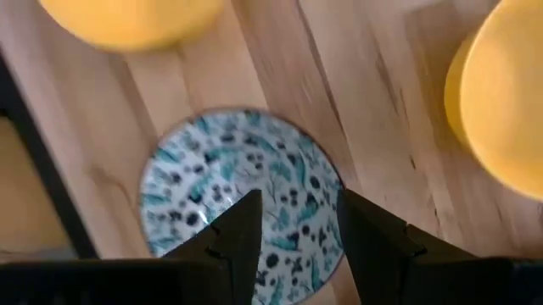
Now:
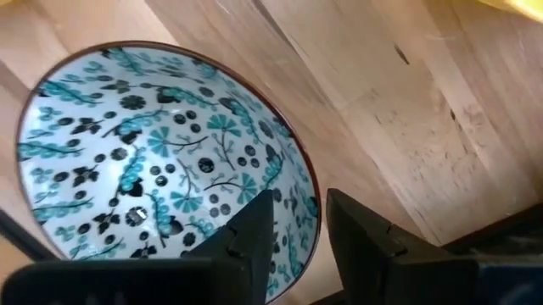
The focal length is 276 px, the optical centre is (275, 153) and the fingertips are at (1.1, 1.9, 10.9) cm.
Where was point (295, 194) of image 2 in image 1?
[326, 231]
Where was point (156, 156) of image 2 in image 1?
[221, 178]
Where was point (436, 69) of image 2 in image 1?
[431, 178]
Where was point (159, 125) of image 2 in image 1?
[234, 157]
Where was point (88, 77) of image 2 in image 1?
[223, 122]
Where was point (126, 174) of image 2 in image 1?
[197, 186]
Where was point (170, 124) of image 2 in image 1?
[242, 158]
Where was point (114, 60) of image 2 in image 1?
[249, 119]
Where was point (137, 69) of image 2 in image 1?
[255, 125]
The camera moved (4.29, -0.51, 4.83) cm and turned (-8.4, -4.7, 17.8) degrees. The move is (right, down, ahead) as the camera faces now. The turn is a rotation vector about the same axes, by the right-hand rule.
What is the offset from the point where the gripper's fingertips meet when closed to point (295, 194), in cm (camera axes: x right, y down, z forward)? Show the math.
Same point in image 1: (326, 231)
Lens distortion: small
Corrected for the turn = (326, 231) rotated by (8.4, 4.7, -17.8) degrees = (363, 168)
Parallax in x = 363 - 295 = 68 px
Pixels from centre = 363 - 275 = 88 px
Depth = (focal length · move right - pixels from centre · move ahead) / parallax = (276 · 4.29 - 88 · 4.83) / 68 = (1184.04 - 425.04) / 68 = 759 / 68 = 11.2 cm
Right of the camera = (x - centre x) · depth / focal length = (295 - 275) · 11.2 / 276 = 0.8 cm
Down from the camera = (y - centre y) · depth / focal length = (194 - 153) · 11.2 / 276 = 1.7 cm
Offset = (right, down, depth) - fingertips = (0.8, 1.7, 11.2) - (1.1, 1.9, 10.9) = (-0.3, -0.2, 0.3) cm
Would the fingertips close on that exact spot? yes
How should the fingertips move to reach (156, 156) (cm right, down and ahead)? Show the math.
Same point in image 1: (221, 178)
Lens distortion: small
Corrected for the turn = (221, 178) rotated by (8.4, 4.7, -17.8) degrees = (248, 150)
Parallax in x = 248 - 156 = 92 px
Pixels from centre = 248 - 275 = -27 px
Depth = (focal length · move right - pixels from centre · move ahead) / parallax = (276 · 4.29 - (-27) · 4.83) / 92 = (1184.04 - (-130.41)) / 92 = 1314.45 / 92 = 14.3 cm
Right of the camera = (x - centre x) · depth / focal length = (156 - 275) · 14.3 / 276 = -6.2 cm
Down from the camera = (y - centre y) · depth / focal length = (156 - 153) · 14.3 / 276 = 0.2 cm
Offset = (right, down, depth) - fingertips = (-6.2, 0.2, 14.3) - (1.1, 1.9, 10.9) = (-7.3, -1.7, 3.4) cm
Would the fingertips close on that exact spot? no
